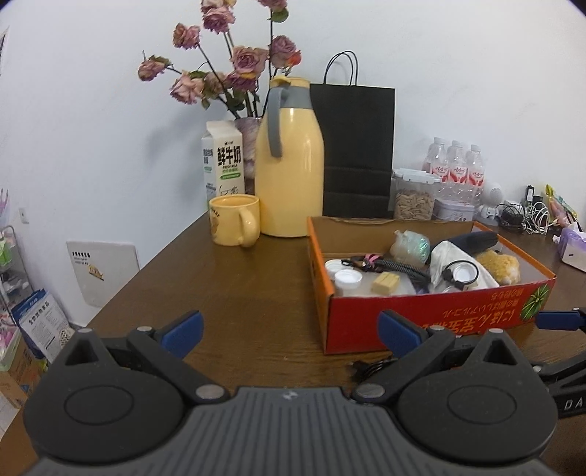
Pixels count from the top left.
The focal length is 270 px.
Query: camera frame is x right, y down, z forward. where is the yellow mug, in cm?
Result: (-9.8, -5.0, 46.8)
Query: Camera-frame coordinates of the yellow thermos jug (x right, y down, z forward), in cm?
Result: (-0.3, -18.5, 46.4)
